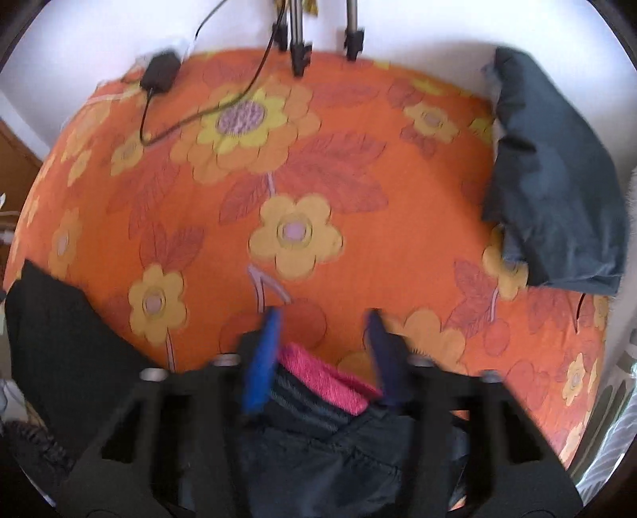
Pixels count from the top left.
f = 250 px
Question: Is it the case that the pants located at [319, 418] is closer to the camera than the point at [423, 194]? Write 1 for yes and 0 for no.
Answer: 1

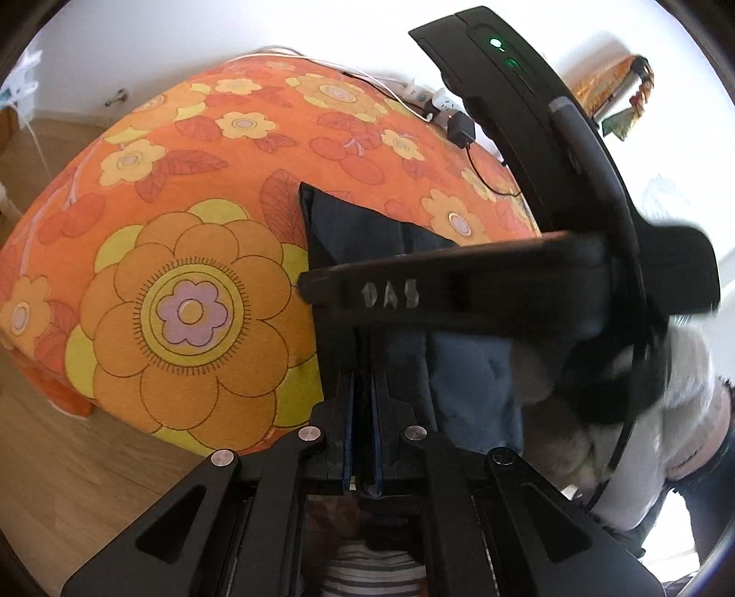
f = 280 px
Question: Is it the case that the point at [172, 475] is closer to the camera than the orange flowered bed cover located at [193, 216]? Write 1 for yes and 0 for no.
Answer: 1

